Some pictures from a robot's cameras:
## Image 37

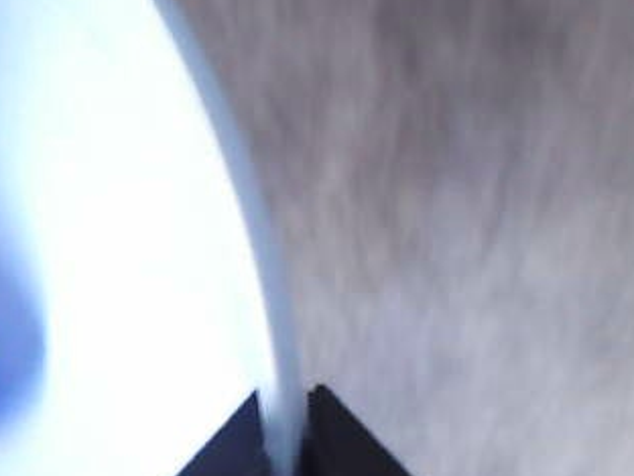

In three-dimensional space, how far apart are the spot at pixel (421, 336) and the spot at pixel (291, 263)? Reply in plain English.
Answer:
Roughly 3.8cm.
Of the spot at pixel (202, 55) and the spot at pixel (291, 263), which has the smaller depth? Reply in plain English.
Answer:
It's the spot at pixel (202, 55).
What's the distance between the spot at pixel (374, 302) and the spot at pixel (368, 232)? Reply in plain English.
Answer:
Best guess: 1.6cm.
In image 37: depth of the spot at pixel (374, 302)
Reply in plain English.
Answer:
About 21.2cm.
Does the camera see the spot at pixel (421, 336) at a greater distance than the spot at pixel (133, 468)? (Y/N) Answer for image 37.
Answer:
Y
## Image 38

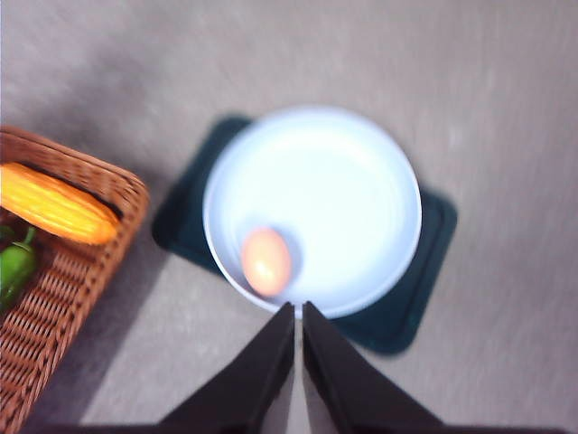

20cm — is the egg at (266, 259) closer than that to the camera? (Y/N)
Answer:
N
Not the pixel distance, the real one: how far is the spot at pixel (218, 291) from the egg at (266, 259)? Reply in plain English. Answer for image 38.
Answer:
They're about 6.9cm apart.
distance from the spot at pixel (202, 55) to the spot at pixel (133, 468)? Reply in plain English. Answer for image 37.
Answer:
It comes to 8.5cm.
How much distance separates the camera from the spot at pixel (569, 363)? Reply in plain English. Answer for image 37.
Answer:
Somewhere near 18.6cm.
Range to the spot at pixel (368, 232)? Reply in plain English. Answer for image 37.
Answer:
About 21.0cm.
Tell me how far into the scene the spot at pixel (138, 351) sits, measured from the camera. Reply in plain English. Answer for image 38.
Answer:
36.3cm from the camera.
